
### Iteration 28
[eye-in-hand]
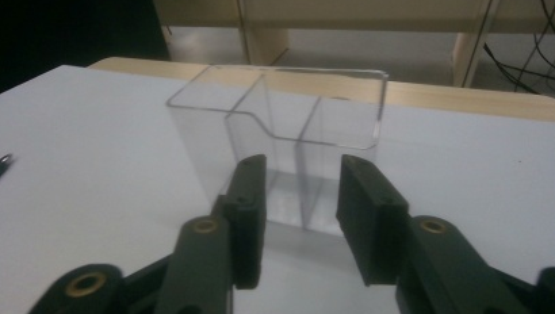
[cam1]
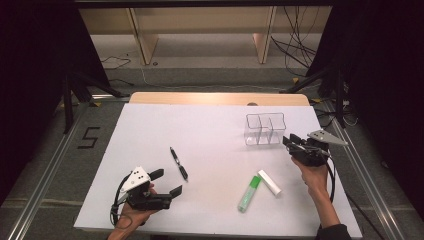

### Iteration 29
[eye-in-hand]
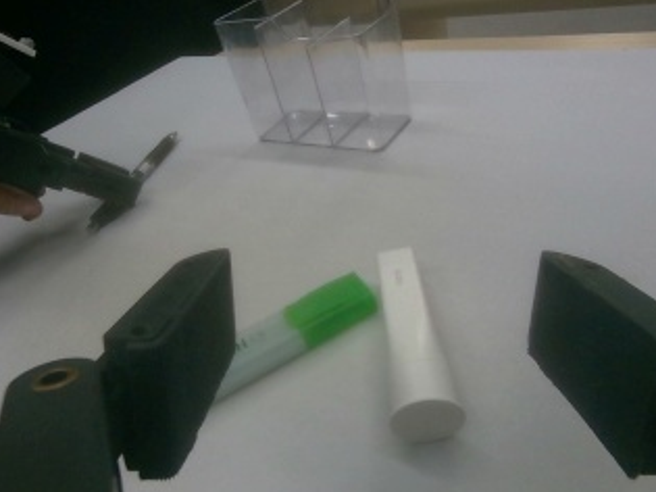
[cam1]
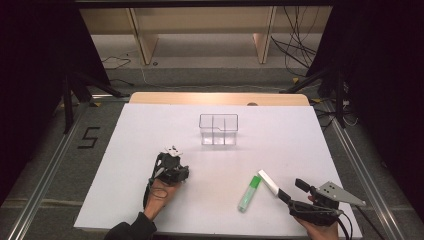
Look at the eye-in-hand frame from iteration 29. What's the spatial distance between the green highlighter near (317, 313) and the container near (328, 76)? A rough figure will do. I'd say 18 cm.
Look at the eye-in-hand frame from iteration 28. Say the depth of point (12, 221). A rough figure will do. I'd say 27 cm.
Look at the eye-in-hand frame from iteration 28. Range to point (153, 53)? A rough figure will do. I'd say 151 cm.
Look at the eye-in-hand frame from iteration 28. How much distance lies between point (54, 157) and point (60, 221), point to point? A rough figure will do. Just about 12 cm.
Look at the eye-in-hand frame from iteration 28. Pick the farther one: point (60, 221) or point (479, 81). I think point (479, 81).
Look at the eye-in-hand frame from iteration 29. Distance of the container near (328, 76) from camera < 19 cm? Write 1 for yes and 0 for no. 0
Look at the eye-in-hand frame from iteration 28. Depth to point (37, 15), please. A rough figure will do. 112 cm, roughly.
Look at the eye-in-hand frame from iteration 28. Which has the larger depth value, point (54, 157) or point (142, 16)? My answer is point (142, 16).
